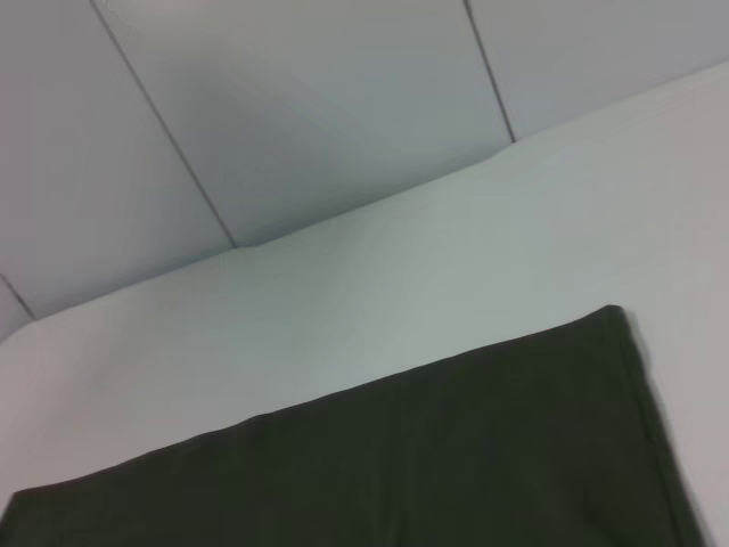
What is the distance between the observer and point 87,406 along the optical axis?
727 mm

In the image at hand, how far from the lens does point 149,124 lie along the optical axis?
88.5 cm

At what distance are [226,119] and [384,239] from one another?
273 millimetres

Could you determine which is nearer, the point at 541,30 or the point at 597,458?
the point at 597,458

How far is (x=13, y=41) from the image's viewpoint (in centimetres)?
85.1

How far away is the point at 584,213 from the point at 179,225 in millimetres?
570

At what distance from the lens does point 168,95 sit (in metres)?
0.861

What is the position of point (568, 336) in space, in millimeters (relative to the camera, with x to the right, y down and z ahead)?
(135, 42, 473)

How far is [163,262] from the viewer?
39.10 inches

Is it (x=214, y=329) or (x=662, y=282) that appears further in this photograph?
(x=214, y=329)

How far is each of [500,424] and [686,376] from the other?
0.360 feet

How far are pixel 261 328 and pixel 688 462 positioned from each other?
0.447 meters

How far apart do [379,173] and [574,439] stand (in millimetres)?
543

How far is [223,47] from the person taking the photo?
0.821 metres

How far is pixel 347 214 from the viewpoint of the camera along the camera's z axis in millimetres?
888

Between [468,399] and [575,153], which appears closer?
[468,399]

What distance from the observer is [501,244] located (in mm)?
632

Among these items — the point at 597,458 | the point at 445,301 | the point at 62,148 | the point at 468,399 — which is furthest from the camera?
the point at 62,148

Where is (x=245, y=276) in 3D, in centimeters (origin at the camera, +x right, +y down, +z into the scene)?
(-15.6, 0.2, 85.3)

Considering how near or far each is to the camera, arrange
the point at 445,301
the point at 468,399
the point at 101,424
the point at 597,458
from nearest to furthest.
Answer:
the point at 597,458
the point at 468,399
the point at 445,301
the point at 101,424

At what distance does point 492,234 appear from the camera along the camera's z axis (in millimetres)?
658

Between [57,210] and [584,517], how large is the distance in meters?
0.855

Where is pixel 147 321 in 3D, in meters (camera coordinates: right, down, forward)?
(-0.279, 0.058, 0.863)
